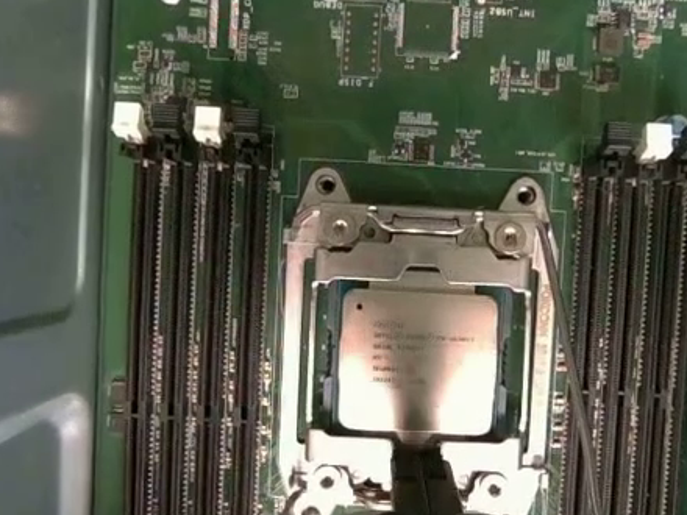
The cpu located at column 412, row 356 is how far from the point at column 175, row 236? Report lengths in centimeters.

Roughly 7 cm.

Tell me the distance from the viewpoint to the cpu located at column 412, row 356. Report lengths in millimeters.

168 mm.

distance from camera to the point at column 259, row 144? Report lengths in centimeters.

The depth is 17 cm.

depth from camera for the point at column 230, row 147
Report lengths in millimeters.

Close to 173 mm.

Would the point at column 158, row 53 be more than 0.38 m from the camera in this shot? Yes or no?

No.

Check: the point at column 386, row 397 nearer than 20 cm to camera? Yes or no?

Yes.

